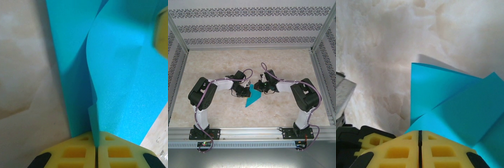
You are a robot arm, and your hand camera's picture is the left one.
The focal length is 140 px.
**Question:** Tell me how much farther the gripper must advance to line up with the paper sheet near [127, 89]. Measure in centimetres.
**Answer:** About 1.8 cm

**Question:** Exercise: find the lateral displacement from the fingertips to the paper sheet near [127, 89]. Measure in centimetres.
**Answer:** Right by 2.1 cm

